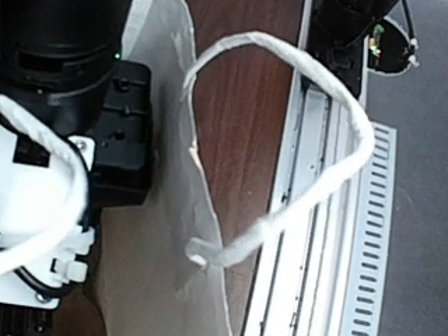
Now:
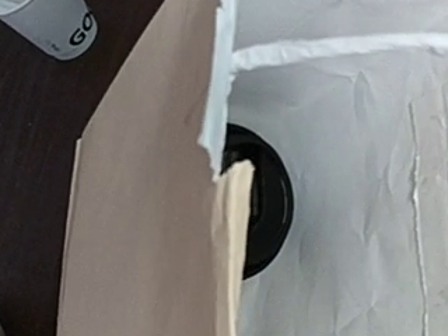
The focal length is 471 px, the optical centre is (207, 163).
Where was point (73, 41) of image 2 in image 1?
out of view
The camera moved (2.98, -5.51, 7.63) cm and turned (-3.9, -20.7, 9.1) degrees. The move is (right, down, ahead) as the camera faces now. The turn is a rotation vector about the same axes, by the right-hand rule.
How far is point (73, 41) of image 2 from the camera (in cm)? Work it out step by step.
In image 1: out of view, so can't triangulate
Estimated depth ≈ 45.6 cm
